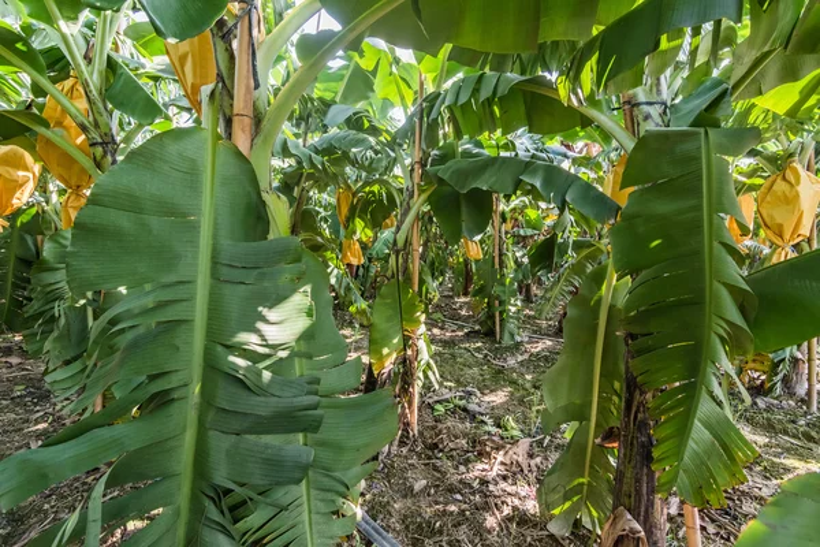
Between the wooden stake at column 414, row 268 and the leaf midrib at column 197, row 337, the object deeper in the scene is the wooden stake.
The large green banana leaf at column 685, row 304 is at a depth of 1.75 metres.
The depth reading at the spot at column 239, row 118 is 1.58 metres.
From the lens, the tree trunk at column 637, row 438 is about 2.05 metres away.
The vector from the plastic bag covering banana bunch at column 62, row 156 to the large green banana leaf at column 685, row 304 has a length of 3.09 metres.
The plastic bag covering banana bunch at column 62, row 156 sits 2.52 metres from the camera.
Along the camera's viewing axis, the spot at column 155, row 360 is 1.29 metres out.
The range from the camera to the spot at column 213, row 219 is 1.44 metres.
